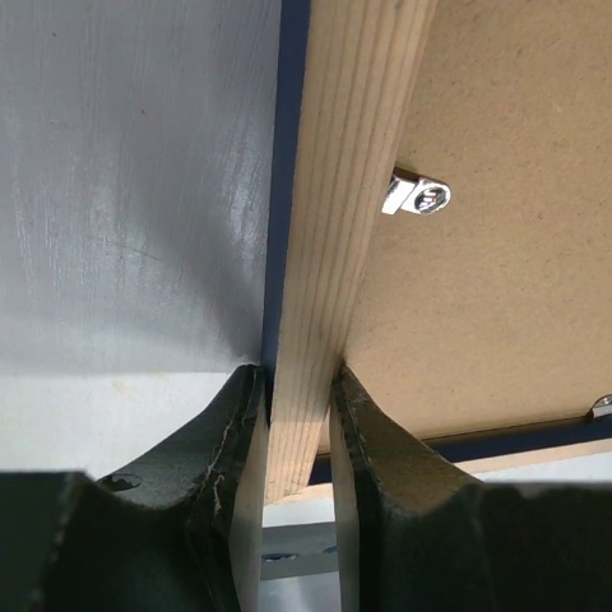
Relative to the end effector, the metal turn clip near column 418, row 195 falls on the right.
